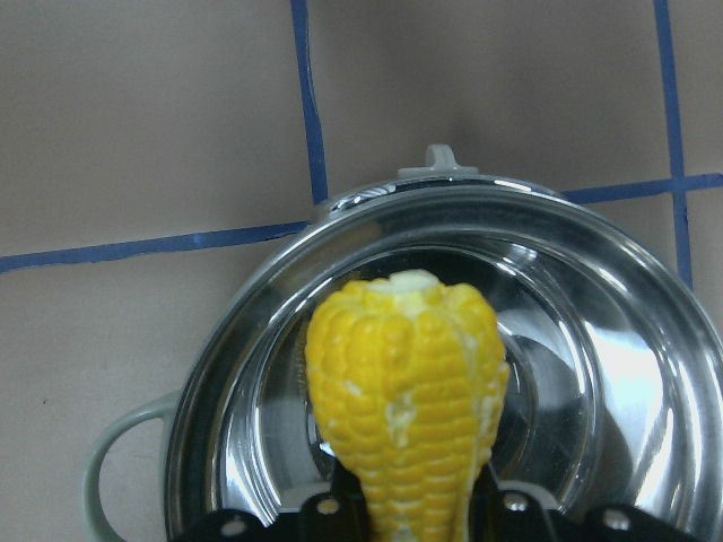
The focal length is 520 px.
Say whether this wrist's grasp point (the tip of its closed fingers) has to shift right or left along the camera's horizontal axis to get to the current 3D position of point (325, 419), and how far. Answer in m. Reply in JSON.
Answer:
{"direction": "left", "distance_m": 0.022}

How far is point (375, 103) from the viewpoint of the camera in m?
0.322

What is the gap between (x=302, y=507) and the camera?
0.113 m

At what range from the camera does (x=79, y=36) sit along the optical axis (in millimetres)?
304

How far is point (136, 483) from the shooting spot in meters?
0.323

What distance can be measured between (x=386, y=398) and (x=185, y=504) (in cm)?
11.8

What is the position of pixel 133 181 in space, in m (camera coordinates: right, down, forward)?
(-0.139, -0.053, 0.312)

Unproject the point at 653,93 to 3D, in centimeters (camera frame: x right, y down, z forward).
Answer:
(18.7, -11.5, 33.9)

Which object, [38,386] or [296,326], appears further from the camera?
[38,386]

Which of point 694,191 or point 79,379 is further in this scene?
point 694,191

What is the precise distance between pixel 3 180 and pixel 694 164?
431 mm

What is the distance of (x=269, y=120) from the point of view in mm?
317

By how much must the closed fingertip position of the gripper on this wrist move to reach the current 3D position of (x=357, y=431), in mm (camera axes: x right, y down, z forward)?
(-14, -19, -33)

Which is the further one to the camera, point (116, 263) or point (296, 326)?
point (116, 263)

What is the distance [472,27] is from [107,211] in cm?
25.0

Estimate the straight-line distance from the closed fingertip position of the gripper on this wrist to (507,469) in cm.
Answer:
13.2

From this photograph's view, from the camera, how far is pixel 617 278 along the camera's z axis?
21.7 cm

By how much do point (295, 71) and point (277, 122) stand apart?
3.3 cm

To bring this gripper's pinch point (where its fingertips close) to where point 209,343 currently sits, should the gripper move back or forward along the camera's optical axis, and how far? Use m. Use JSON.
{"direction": "forward", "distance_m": 0.027}

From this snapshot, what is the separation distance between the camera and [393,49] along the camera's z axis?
0.321 metres

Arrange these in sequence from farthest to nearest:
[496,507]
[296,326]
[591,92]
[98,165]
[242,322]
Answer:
[591,92] → [98,165] → [296,326] → [242,322] → [496,507]

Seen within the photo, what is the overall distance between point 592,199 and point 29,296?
35.3cm

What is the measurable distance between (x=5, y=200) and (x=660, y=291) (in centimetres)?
34.8

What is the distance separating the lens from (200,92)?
0.313 m

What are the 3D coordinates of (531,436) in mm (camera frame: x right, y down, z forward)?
(84, 85, 266)

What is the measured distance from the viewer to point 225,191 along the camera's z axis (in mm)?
317

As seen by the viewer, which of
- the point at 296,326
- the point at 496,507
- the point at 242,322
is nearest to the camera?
the point at 496,507
